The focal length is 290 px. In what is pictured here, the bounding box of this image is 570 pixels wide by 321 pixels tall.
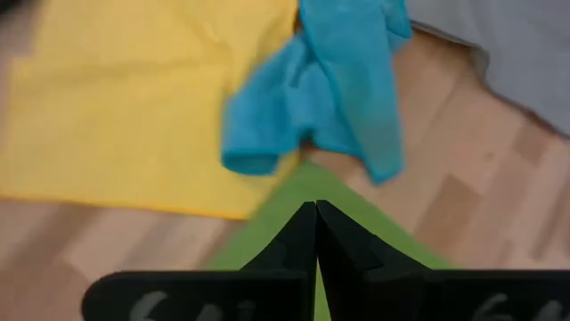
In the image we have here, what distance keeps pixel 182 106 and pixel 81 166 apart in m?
0.113

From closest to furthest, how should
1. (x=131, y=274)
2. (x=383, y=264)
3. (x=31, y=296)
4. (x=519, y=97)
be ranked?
(x=131, y=274) < (x=383, y=264) < (x=31, y=296) < (x=519, y=97)

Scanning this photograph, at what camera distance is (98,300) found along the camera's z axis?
1.42 inches

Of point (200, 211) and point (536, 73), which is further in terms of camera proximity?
point (536, 73)

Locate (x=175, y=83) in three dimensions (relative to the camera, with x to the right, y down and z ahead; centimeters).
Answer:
(-12.2, -8.7, 31.1)

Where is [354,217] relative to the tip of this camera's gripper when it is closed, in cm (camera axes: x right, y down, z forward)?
(5.8, 3.6, 18.6)

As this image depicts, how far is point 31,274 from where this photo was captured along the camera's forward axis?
0.831ft

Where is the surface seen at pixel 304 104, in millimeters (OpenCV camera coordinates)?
(16, -57, 280)

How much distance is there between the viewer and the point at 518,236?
12.33 inches

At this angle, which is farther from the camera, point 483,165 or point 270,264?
point 483,165

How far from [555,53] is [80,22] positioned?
58.9 centimetres

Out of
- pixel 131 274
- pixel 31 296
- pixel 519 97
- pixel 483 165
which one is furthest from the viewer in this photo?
pixel 519 97

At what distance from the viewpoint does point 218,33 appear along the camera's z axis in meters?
0.333

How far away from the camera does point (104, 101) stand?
0.977 feet

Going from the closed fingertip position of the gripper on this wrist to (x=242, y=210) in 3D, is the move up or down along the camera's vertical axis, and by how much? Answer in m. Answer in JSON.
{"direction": "down", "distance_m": 0.028}

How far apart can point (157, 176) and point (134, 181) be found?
2.1cm

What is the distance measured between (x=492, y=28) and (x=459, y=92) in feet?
0.363

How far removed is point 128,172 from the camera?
0.283 meters

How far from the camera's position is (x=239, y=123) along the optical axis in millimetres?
273

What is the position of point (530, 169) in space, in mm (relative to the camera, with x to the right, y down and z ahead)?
(286, 7, 336)

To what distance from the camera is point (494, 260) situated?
0.303 m

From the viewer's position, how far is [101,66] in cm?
30.7

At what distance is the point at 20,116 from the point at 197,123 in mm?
172

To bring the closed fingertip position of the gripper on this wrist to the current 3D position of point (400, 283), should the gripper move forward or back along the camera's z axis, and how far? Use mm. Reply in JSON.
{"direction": "back", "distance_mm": 68}

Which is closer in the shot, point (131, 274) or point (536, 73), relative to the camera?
point (131, 274)

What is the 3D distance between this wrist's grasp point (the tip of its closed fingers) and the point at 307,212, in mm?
17
